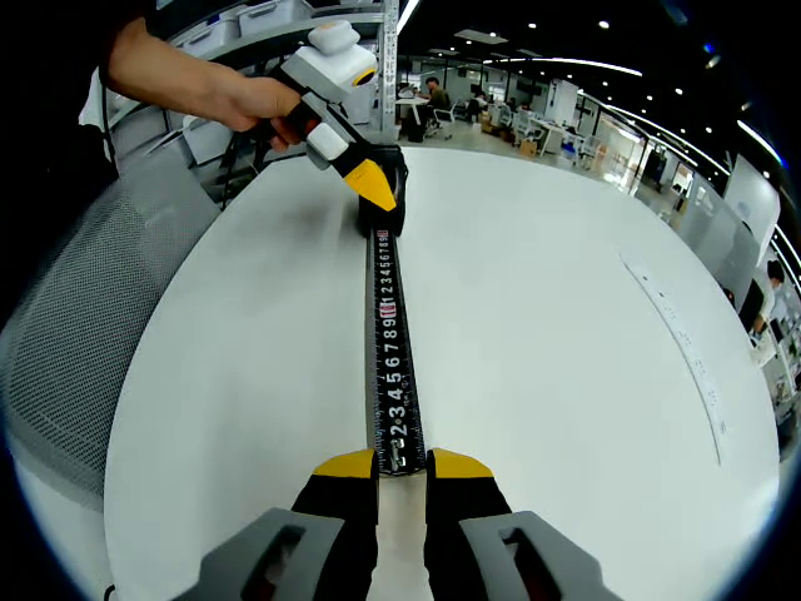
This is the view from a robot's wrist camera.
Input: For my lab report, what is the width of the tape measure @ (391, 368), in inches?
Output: 1.0 inches
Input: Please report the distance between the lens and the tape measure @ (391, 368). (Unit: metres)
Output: 0.139 metres
